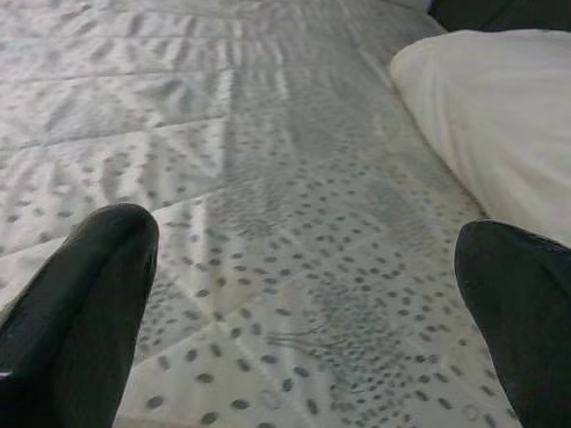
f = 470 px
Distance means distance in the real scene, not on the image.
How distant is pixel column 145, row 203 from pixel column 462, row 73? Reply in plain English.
Roughly 46.6 cm.

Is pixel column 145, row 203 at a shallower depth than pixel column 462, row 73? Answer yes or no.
Yes.

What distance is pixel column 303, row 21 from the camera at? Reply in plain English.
About 94.8 cm from the camera.

